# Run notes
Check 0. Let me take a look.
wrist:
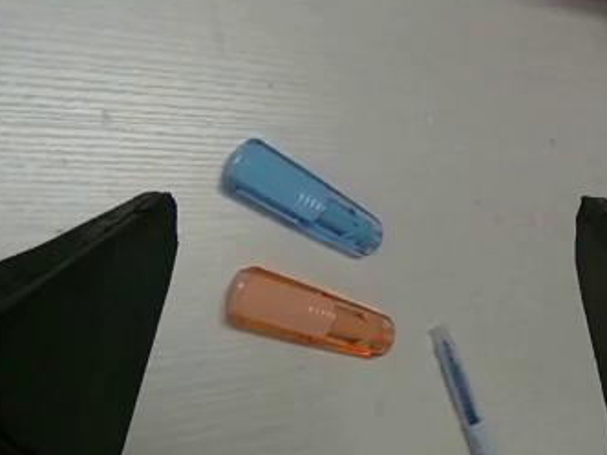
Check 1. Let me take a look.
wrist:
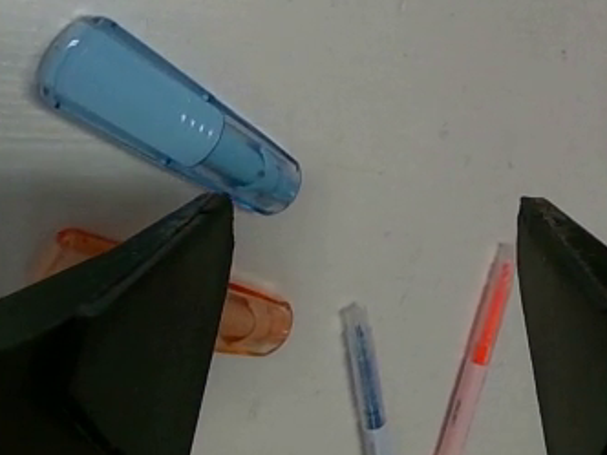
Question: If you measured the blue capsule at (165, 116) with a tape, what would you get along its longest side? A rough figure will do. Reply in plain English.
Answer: I'd say 9 centimetres.

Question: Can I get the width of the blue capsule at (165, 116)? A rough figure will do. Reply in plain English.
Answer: I'd estimate 3 centimetres.

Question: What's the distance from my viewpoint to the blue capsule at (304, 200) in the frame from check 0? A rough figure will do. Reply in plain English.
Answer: Close to 34 centimetres.

